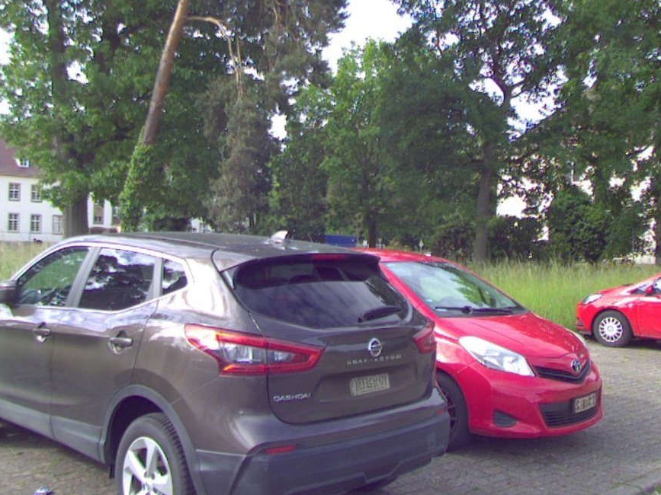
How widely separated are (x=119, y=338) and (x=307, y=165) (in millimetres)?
55365

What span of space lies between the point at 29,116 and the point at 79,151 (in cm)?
243

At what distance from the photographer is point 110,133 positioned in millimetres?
30014

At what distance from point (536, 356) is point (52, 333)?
349 centimetres

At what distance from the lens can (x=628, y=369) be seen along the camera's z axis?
1023cm

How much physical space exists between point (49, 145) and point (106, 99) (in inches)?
141

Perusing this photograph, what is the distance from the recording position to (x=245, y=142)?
26815mm

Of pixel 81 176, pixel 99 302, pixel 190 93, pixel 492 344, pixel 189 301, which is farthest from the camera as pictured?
pixel 81 176

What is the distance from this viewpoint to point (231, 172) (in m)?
26.6

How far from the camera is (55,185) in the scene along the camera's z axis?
3008 cm

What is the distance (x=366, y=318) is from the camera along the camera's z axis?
393cm

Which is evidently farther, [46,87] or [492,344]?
[46,87]

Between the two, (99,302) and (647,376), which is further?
(647,376)

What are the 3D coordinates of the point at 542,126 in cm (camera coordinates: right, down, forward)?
(957, -534, 3507)

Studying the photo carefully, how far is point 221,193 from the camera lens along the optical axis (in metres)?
27.6

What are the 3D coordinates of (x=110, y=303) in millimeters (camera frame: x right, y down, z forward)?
(-1347, 327, 4539)

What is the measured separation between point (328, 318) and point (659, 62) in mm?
52266

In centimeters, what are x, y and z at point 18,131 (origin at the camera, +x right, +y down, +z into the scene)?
(-1312, -471, 3107)

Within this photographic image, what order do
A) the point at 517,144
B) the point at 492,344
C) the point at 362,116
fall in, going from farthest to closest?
the point at 362,116, the point at 517,144, the point at 492,344

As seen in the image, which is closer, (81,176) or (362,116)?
(81,176)

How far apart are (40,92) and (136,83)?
18.8 ft

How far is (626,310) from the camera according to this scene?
1274 centimetres

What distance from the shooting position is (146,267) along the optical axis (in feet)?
13.9
